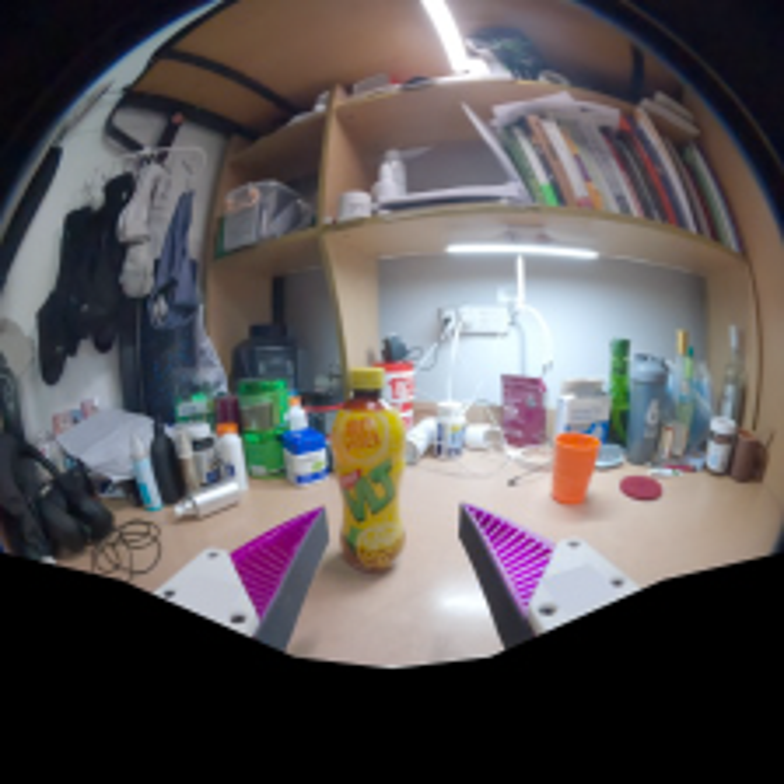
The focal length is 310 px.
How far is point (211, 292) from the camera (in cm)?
66.9
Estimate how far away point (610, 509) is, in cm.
34.0
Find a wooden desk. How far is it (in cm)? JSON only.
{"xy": [404, 603], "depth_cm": 23.2}
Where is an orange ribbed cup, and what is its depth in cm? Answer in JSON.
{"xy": [579, 467], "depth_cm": 36.5}
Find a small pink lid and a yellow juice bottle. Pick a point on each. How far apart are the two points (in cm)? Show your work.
Small pink lid: at (642, 488), depth ≈ 36.1 cm
Yellow juice bottle: at (369, 484), depth ≈ 25.5 cm
Gap across the image ≈ 44.7 cm
Depth gap = 36.1 - 25.5 = 10.6 cm
Straight-line distance = √(gap across the image² + depth gap²) = √(44.7² + 10.6²) = 45.9 cm
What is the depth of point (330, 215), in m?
0.536
